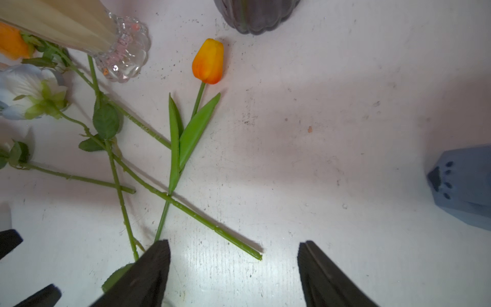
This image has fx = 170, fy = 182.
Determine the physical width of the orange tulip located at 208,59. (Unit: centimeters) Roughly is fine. 3
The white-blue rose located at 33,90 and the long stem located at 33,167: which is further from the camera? long stem
